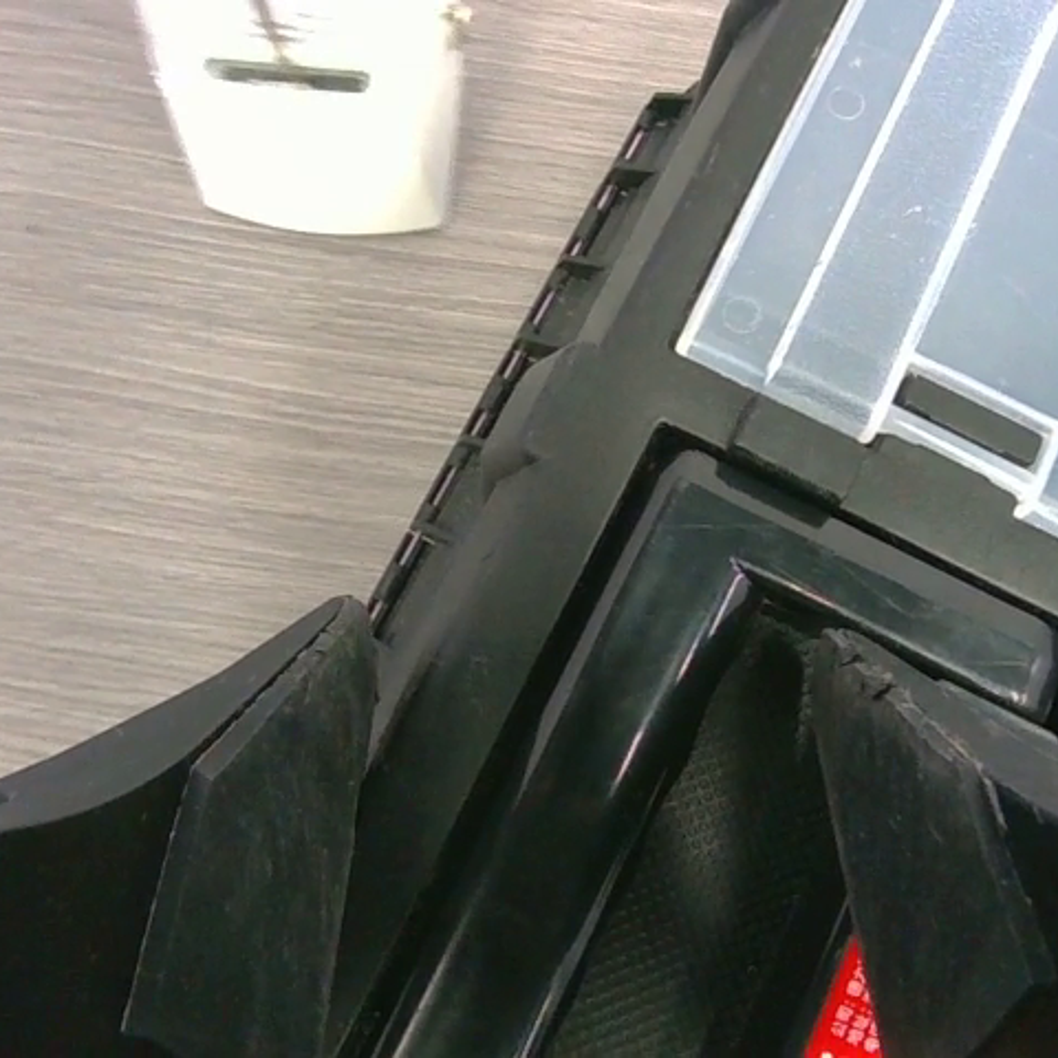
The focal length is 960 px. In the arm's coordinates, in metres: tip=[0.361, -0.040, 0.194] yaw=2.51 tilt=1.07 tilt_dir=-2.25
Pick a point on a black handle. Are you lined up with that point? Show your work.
Black handle: at (642, 730)
Spot straight below the gripper: (607, 648)
Error right in the picture: about 0.004 m
Error up in the picture: about -0.012 m
Picture right, in the arm's axes = (cos(yaw), sin(yaw)) = (cos(2.51), sin(2.51)) = (-0.807, 0.590)
Picture up, in the arm's axes = (-sin(yaw), cos(yaw)) = (-0.590, -0.807)
Move = error right * picture right + error up * picture up = 0.004 * (-0.807, 0.590) + (-0.012) * (-0.590, -0.807) = (0.004, 0.012) m
Target = tip + move = (0.361, -0.040) + (0.004, 0.012) = (0.365, -0.028) m
Length of the move = sqrt(0.004^2 + 0.012^2) = 0.013 m
Lined up (within 0.02 m)? 0.013 < 0.02, so yes
